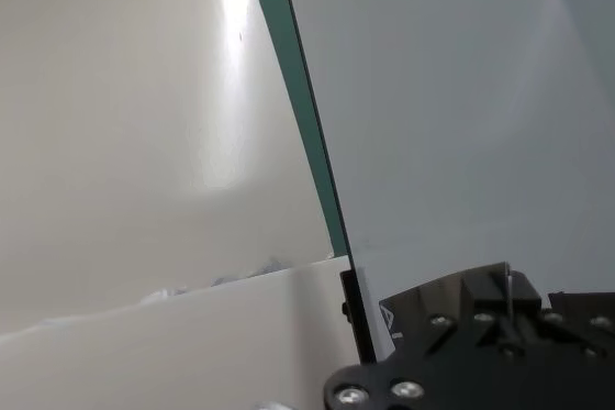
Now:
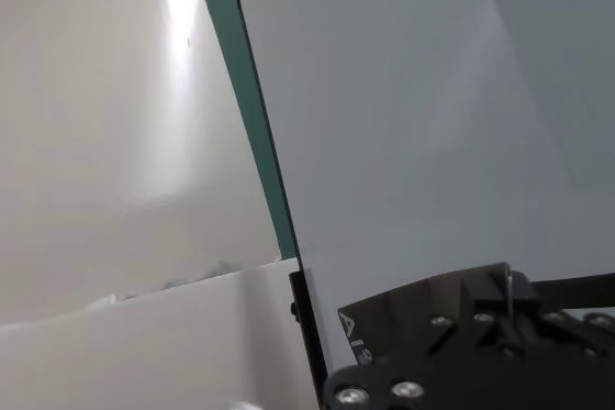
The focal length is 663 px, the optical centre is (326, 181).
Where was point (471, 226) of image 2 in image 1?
[533, 224]
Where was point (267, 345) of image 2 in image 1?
[318, 344]
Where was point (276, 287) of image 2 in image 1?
[327, 285]
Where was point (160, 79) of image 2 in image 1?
[213, 75]
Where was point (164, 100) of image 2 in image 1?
[216, 96]
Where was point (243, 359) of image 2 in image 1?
[294, 358]
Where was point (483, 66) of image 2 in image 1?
[547, 46]
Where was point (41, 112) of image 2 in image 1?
[97, 109]
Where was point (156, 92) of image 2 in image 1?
[209, 88]
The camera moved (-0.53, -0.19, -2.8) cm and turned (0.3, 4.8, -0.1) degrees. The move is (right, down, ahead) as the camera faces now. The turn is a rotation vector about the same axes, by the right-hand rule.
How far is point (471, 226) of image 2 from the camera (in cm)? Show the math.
In image 1: (533, 224)
Lens distortion: small
Without the rotation = (533, 224) rotated by (-0.3, -4.8, 0.1) degrees = (473, 227)
Disparity in x = 473 - 471 = 2 px, too small to triangulate
Depth by eye ~ 44.4 cm
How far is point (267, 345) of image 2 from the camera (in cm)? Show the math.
In image 1: (318, 344)
Lens distortion: small
Without the rotation = (318, 344) rotated by (-0.3, -4.8, 0.1) degrees = (262, 348)
Disparity in x = 262 - 267 = -5 px, too small to triangulate
Depth by eye ~ 106.8 cm
